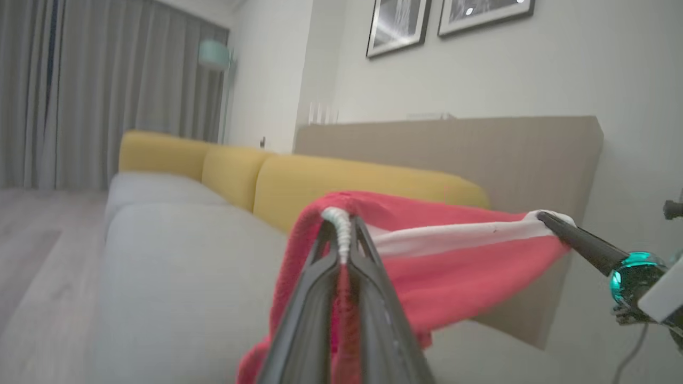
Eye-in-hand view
By my estimate, the surface at x=535, y=61 is 1.0 metres from the camera.
The range from the camera to the surface at x=139, y=114 is 2.7 metres.
In this image, the depth of the surface at x=595, y=32 is roughly 0.8 metres.
Of the surface at x=109, y=290 and the surface at x=110, y=155, the one with the larger depth is the surface at x=110, y=155.
The picture puts the surface at x=244, y=200 at a depth of 1.5 metres.
